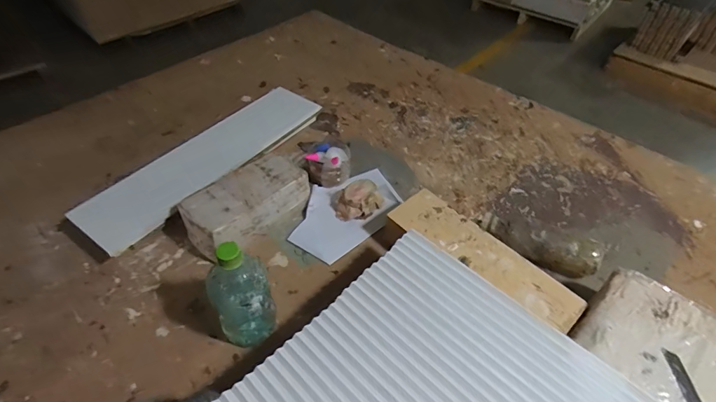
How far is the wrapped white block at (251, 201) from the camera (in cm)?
76.6
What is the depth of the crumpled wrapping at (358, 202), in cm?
81.3
